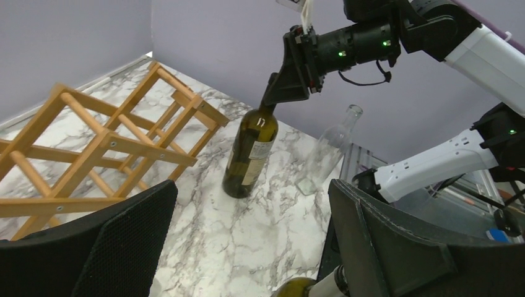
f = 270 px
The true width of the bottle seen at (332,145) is 65 millimeters.
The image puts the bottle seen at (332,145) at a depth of 578 millimeters.
